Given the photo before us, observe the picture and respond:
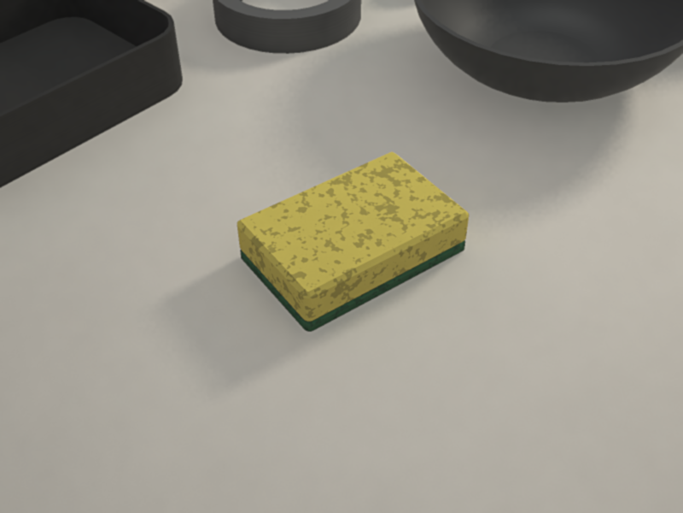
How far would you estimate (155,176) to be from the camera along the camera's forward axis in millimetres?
451

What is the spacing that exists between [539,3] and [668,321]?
26.5 centimetres

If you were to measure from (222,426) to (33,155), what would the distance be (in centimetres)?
20.0

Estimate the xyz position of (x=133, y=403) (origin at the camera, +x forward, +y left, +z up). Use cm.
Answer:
(34.7, 8.4, -6.0)

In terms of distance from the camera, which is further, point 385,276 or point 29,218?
point 29,218

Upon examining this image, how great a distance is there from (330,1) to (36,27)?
0.633 feet

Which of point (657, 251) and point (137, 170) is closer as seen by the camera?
point (657, 251)

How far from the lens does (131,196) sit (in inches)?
17.33

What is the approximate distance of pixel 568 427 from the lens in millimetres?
338

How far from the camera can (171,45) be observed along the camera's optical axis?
1.603 feet

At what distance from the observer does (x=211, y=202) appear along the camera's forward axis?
0.437 metres

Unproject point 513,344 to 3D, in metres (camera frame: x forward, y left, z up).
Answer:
(0.368, -0.074, -0.038)

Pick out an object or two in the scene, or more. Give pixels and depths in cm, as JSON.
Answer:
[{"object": "sponge", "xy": [351, 238], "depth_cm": 38.1}]

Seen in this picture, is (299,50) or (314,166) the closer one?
(314,166)

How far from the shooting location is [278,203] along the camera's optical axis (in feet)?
1.306

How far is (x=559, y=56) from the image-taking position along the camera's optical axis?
0.527 meters

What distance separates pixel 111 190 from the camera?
44.4 cm

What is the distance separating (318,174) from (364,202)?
6.1 cm
